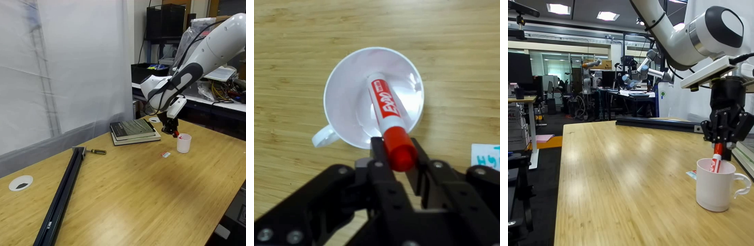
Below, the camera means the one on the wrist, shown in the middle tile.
The depth at the red-and-white marker seen at 386,104 is 18.6 cm.
Measured across, the red-and-white marker seen at 386,104 comes to 1.7 cm.
